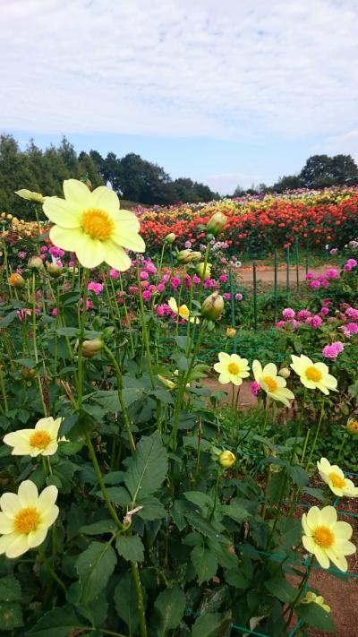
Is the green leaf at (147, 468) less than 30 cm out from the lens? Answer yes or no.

no

